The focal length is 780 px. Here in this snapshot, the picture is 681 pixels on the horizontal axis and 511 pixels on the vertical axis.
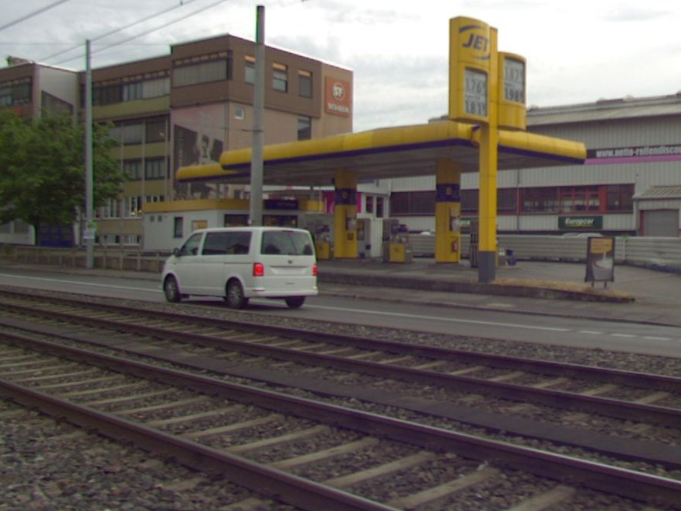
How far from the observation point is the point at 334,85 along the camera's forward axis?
229 feet

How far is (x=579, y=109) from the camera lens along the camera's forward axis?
58924mm

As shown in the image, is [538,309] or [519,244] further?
[519,244]

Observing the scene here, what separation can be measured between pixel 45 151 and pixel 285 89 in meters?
21.8

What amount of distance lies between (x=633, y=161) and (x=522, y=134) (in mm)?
27503

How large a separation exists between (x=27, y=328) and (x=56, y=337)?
181 centimetres

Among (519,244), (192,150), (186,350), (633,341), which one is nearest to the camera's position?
(186,350)

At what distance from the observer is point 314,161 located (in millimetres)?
33997

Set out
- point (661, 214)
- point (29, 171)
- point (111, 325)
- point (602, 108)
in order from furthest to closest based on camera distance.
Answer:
point (602, 108) > point (29, 171) > point (661, 214) > point (111, 325)

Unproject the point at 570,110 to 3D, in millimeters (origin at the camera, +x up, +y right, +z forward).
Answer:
(11299, 18234, 59393)

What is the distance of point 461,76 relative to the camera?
22871mm

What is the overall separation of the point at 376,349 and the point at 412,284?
14580 mm

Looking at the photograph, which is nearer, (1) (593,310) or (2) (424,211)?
(1) (593,310)

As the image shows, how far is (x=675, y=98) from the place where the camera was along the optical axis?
53615 millimetres

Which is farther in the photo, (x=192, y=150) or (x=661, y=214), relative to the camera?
(x=192, y=150)

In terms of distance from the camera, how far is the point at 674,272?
2816 centimetres

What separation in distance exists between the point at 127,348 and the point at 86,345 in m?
1.04

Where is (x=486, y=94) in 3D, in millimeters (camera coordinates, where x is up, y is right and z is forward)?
(4862, 4520, 23590)

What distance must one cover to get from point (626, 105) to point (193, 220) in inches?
1268

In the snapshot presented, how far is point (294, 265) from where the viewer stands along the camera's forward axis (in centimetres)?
1780

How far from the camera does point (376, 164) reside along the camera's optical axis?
114ft

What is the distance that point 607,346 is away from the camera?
38.4 feet

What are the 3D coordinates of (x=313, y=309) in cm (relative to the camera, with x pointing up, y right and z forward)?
(-125, -58, 1927)
